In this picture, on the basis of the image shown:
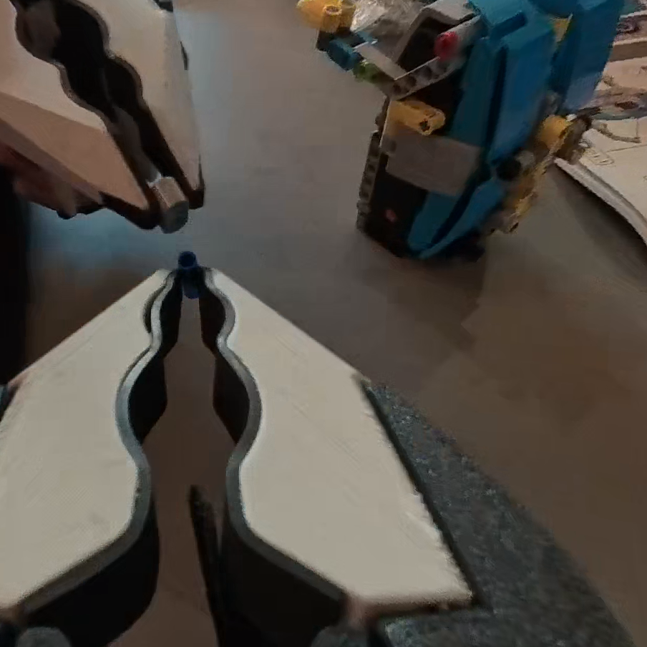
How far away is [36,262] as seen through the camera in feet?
0.888

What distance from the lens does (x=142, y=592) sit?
0.071m

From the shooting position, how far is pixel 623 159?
13.58 inches

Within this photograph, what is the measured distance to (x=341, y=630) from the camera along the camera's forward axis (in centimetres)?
6.1

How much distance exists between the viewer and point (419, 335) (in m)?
0.274

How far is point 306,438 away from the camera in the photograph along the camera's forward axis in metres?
0.086
